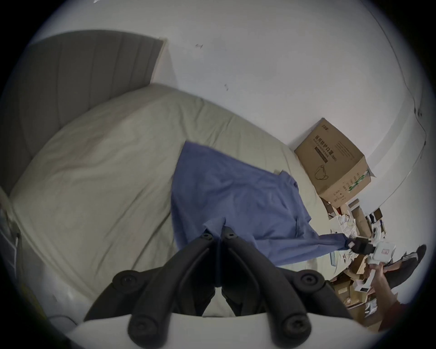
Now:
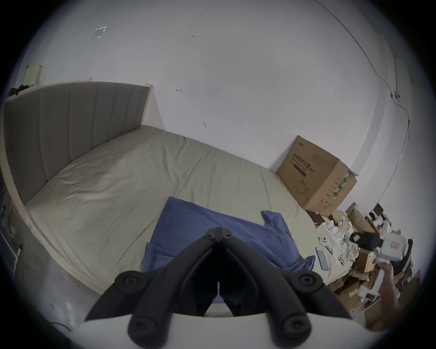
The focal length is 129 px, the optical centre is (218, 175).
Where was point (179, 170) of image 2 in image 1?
[200, 136]
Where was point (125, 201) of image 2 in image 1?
[131, 178]
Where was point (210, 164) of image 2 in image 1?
[233, 132]
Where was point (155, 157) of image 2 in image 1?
[170, 117]
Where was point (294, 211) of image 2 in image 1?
[314, 199]
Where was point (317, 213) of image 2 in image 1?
[329, 202]
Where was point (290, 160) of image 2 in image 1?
[312, 141]
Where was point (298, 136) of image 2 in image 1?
[322, 119]
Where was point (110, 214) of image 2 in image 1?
[109, 200]
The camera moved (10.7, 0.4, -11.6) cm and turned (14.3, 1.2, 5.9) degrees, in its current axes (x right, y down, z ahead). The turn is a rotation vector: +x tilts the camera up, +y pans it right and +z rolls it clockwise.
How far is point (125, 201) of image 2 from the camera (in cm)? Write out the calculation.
Match in image 1: (131, 178)
Lens distortion: too large to triangulate
Depth: about 36.0 cm
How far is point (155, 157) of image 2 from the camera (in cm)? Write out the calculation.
Match in image 1: (170, 117)
Lens distortion: too large to triangulate
Depth: about 65.6 cm
